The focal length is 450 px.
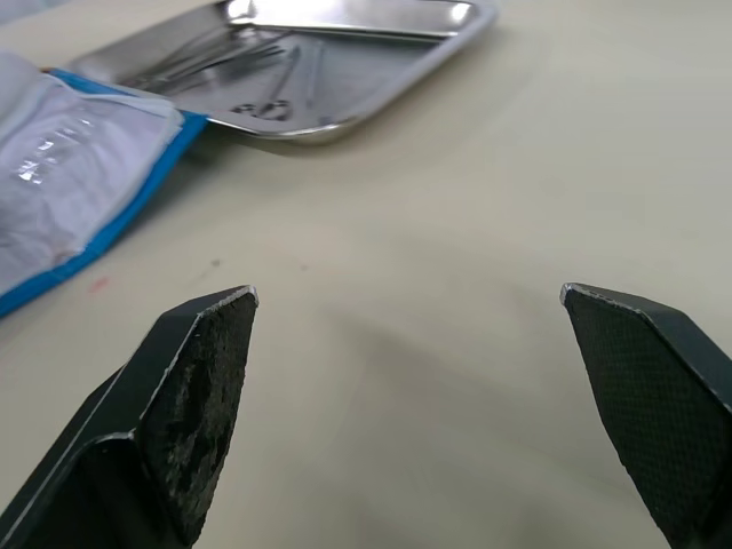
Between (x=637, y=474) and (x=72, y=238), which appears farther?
(x=72, y=238)

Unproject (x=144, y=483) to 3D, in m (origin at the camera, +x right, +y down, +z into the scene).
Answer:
(-0.028, 0.027, 0.056)

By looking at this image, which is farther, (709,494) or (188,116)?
(188,116)

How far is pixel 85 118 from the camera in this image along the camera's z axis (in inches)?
10.54

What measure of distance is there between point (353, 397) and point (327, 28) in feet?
1.134

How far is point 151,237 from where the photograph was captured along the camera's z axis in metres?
0.210

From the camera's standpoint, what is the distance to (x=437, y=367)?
136 millimetres

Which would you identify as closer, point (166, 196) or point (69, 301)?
point (69, 301)

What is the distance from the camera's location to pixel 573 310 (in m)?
0.097

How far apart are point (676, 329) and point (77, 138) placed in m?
0.299

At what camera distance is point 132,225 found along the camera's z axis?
217 millimetres

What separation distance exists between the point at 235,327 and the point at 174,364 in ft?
0.084

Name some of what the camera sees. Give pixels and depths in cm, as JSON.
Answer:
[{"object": "pack", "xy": [81, 172], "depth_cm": 23.7}]

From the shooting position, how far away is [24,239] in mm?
214

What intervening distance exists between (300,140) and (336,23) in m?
0.200

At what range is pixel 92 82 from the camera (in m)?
0.288

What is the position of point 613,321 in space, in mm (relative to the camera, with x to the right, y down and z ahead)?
(45, 9, 80)

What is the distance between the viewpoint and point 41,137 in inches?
10.68
